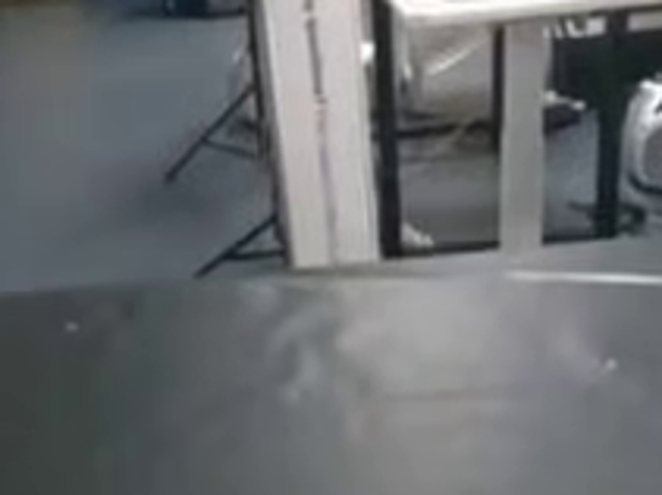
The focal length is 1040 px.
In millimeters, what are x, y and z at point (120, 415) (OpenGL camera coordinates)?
(-100, -79, -476)

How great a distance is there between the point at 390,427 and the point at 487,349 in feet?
0.269

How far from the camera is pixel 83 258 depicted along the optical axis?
2853 millimetres

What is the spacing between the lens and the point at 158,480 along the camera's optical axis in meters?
0.424

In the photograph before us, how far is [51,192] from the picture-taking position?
3415 mm

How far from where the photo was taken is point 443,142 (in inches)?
137.86

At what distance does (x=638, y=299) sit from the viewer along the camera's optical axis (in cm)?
55.0

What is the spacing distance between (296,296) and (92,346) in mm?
118

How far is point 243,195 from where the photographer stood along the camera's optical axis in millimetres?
3230

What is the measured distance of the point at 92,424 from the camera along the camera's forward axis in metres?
0.469

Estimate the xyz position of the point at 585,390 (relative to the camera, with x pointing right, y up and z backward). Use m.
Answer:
(0.113, -0.065, -0.471)

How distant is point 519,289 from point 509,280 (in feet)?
0.037

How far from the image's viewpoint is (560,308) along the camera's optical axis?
0.545 m

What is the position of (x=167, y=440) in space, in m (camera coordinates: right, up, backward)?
(-0.074, -0.086, -0.453)

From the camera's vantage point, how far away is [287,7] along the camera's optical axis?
1.252m

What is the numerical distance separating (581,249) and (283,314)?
0.592ft
